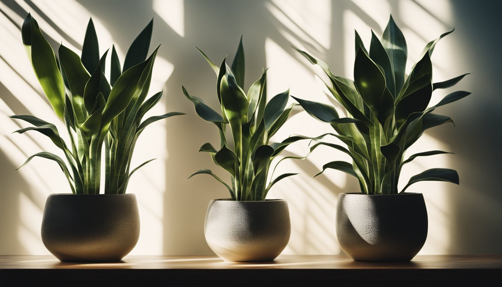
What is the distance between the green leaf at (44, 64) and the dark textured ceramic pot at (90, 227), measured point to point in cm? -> 31.2 cm
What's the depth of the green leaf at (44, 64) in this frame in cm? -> 107.5 cm
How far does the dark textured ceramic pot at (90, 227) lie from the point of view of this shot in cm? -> 106.1 cm
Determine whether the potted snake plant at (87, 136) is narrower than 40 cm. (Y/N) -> Y
